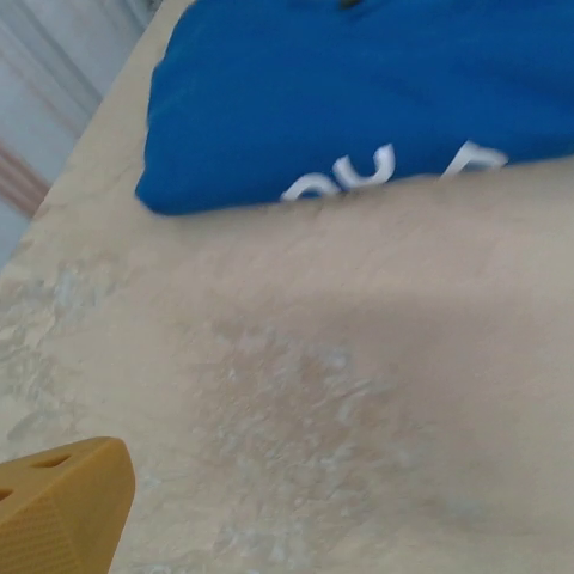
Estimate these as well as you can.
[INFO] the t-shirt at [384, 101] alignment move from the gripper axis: 0.5 inches to the right, then 2.0 inches up.
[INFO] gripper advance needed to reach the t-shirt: 7.2 inches.
